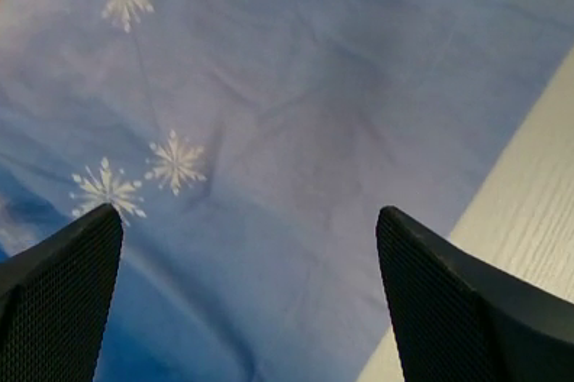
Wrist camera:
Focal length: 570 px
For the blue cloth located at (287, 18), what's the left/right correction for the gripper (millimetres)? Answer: right by 18
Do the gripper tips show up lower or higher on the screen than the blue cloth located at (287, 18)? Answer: lower
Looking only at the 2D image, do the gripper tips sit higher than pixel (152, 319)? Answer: yes
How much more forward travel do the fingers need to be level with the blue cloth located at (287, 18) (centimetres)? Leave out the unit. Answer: 15.5
